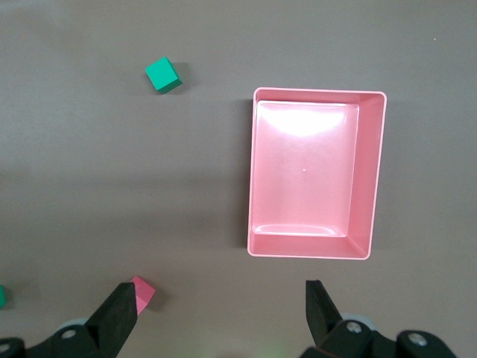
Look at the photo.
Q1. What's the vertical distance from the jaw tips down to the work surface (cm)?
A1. The tips are 48.3 cm up.

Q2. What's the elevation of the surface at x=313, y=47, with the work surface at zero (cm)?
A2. It's 0.0 cm up.

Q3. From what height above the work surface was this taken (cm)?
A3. The camera is at 63.5 cm.

